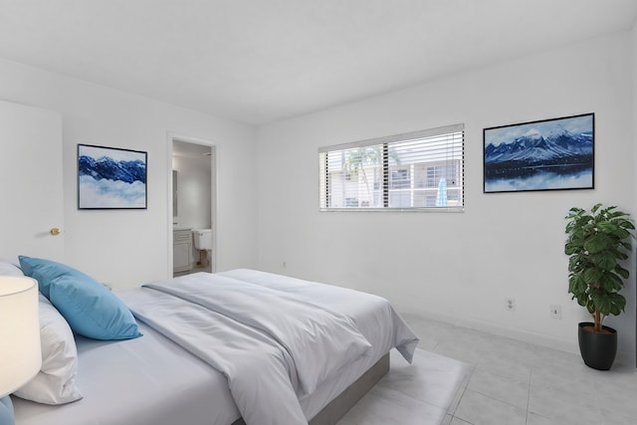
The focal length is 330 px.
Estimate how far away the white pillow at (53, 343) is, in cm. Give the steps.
Edges: (48, 300), (21, 398)
True span ≈ 34.5 cm
Span in pixels = √((48 − 21)² + (398 − 300)²) = 102 px
Depth = focal length × true span / span in pixels = 330 × 34.5 / 102 = 111.6 cm
